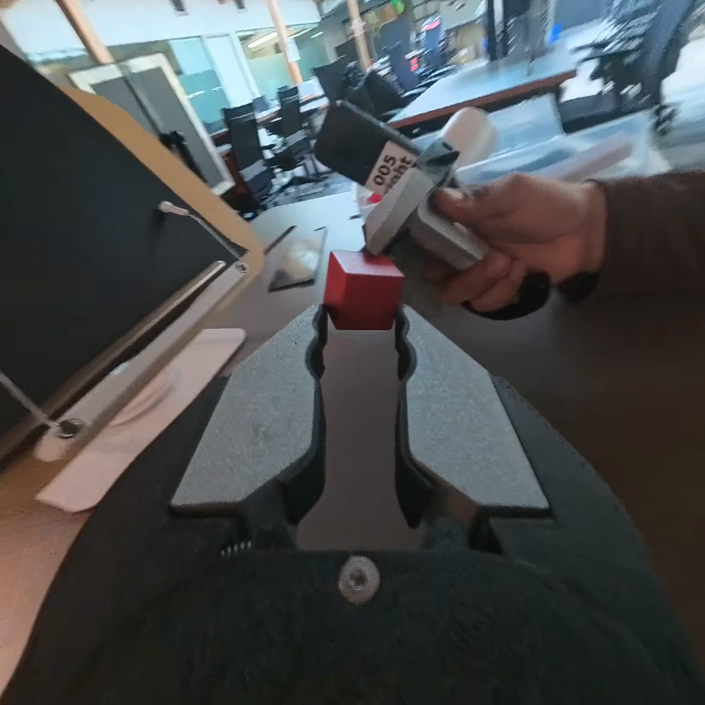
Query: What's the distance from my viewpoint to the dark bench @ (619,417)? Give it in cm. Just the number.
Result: 20.9
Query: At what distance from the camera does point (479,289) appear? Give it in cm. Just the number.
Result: 22.7
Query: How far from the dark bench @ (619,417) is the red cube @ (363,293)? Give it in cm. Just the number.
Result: 18.9
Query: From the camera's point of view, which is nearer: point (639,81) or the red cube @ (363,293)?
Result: red cube @ (363,293)
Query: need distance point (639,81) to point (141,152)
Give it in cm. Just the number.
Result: 226.5
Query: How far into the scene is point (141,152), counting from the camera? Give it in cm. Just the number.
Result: 33.9
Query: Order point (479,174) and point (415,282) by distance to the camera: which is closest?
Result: point (415,282)
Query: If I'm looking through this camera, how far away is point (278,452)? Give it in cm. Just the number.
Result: 7.5
